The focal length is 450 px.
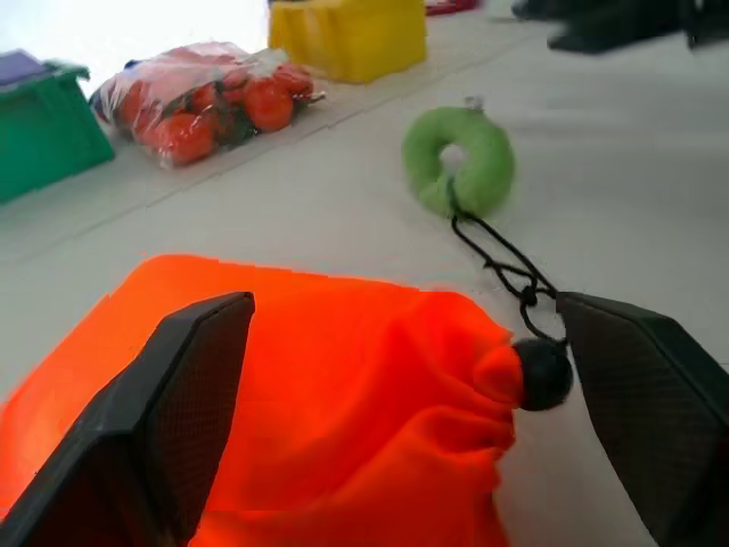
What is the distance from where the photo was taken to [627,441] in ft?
0.25

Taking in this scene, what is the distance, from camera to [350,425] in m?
0.10

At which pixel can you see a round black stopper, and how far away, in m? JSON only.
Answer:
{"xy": [542, 372], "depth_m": 0.093}

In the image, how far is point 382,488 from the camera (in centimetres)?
8.6

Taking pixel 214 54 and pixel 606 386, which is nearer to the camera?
pixel 606 386

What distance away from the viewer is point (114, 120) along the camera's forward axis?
425mm

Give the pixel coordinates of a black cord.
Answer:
(529, 295)

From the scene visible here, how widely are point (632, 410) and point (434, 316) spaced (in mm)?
46

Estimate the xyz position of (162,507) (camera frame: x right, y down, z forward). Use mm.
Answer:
(-28, 33, 62)

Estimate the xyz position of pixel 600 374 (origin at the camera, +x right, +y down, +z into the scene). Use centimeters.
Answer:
(4.4, 1.9, 8.3)

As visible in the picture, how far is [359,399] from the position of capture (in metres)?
0.10

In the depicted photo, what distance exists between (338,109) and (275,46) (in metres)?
0.21

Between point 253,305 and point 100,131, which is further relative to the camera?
point 100,131

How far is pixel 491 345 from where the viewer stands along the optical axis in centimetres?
9.9

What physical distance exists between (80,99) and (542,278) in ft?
1.30

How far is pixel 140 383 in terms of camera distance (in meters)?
0.06

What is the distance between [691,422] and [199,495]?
0.07 metres

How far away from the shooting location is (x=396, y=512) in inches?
3.39

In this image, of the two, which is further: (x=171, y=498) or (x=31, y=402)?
(x=31, y=402)
